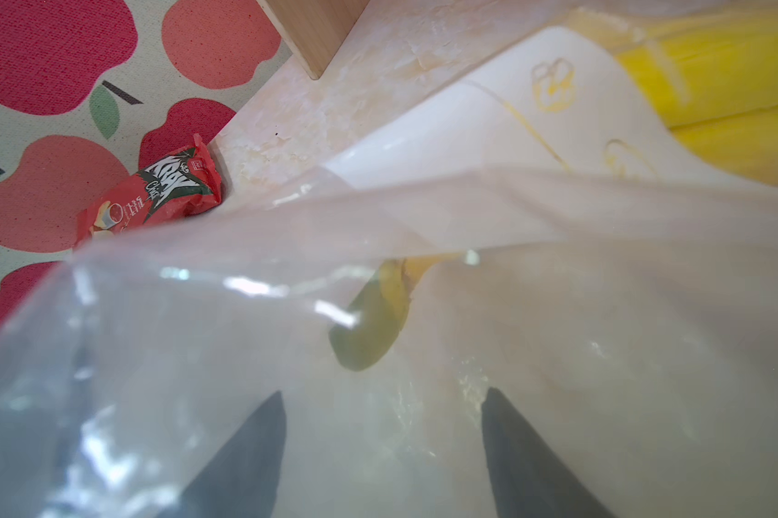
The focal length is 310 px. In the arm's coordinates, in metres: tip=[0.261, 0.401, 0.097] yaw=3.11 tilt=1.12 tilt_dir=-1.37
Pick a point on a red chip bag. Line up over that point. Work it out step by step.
Red chip bag: at (172, 190)
Going straight down, the gripper lands at: (450, 430)
Gap right in the image ≈ -0.296 m
Gap up in the image ≈ 0.229 m
Image right, in the arm's axes = (cos(yaw), sin(yaw)) = (cos(3.11), sin(3.11)) = (-1.000, 0.032)
Image up, in the arm's axes = (-sin(yaw), cos(yaw)) = (-0.032, -1.000)
Move = gap right * image right + gap up * image up = -0.296 * (-1.000, 0.032) + 0.229 * (-0.032, -1.000) = (0.289, -0.238) m
Goal = tip + move = (0.261, 0.401) + (0.289, -0.238) = (0.550, 0.163) m
Distance to move = sqrt(0.289^2 + (-0.238)^2) = 0.374 m
Already lined up (within 0.02 m)? 0.374 >= 0.02, so no
